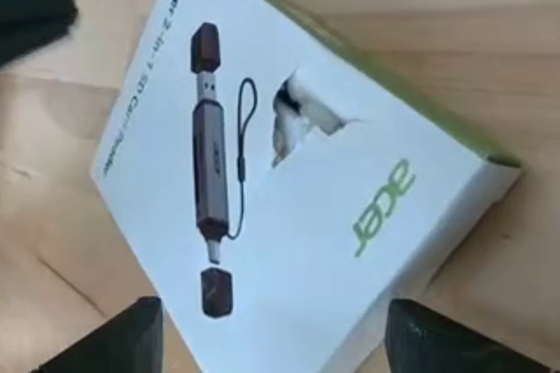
(1) What does the arm have to do, in the gripper's frame, to bring its fingertips to the box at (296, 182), in mm? Roughly is fine.
Solution: 4 to the right, 24 up and 15 forward
